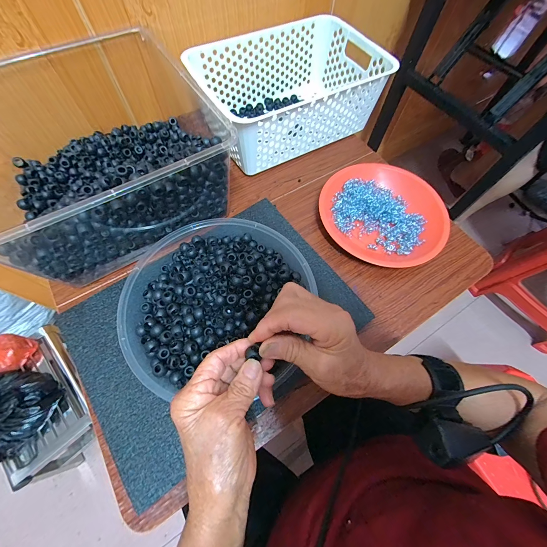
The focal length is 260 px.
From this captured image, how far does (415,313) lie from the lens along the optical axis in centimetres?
35.6

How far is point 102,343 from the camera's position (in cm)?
31.8

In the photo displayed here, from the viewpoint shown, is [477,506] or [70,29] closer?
[477,506]

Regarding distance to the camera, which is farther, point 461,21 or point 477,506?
point 461,21

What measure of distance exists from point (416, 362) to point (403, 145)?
3.974 feet

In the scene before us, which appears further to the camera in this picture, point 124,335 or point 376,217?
point 376,217

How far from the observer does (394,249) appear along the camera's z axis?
0.387m

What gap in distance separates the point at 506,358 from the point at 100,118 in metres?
1.301

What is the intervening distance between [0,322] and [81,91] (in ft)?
2.328

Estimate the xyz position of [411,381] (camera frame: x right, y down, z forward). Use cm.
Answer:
(12.7, 9.9, 23.5)

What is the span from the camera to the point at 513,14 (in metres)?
1.153

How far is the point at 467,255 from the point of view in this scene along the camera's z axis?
0.392m

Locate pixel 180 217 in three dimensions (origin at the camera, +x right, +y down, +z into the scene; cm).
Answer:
(-12.7, -7.7, 35.0)

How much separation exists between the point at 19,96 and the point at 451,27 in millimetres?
1008

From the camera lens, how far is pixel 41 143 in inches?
17.10

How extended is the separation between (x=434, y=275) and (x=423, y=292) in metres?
0.035

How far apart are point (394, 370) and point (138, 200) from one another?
321 millimetres

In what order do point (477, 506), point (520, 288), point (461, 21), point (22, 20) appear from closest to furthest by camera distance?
point (477, 506), point (22, 20), point (461, 21), point (520, 288)

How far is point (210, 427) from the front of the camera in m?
0.185

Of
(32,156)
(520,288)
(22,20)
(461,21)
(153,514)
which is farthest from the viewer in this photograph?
(520,288)

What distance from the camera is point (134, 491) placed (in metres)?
0.255

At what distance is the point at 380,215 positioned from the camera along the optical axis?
0.405 meters

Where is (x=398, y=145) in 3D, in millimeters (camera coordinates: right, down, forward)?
(573, -585, 1177)
